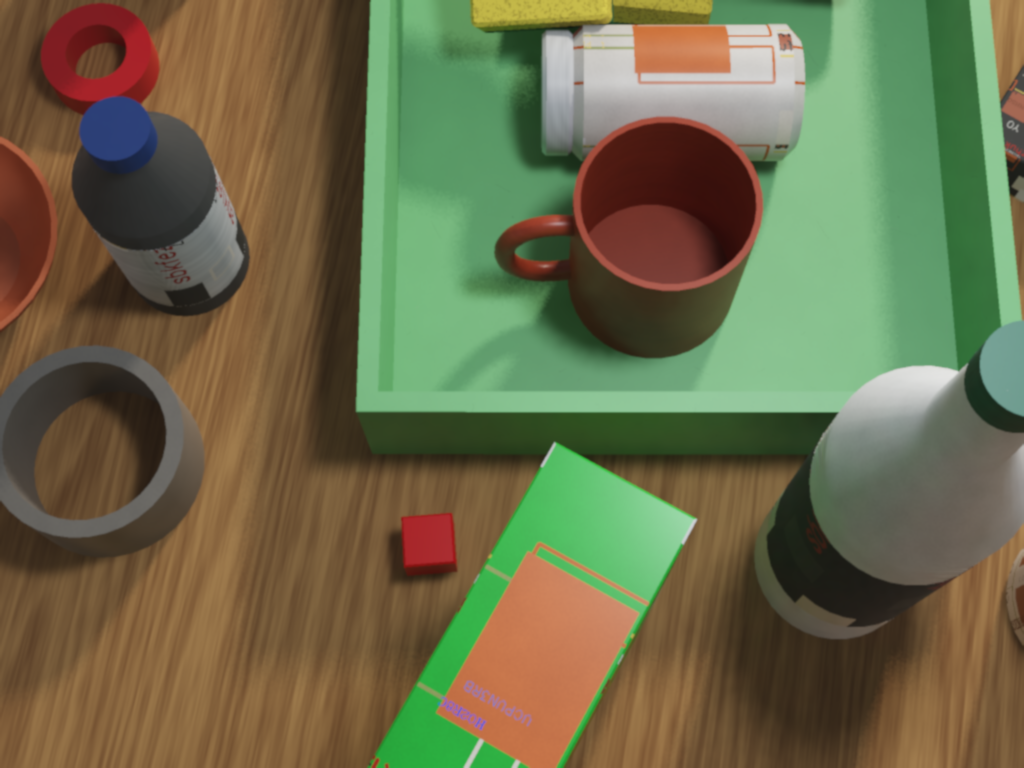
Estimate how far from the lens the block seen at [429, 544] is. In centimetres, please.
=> 71.1
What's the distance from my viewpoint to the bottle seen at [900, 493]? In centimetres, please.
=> 52.2
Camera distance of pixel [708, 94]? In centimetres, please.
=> 73.3
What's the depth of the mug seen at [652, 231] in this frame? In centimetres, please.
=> 77.6
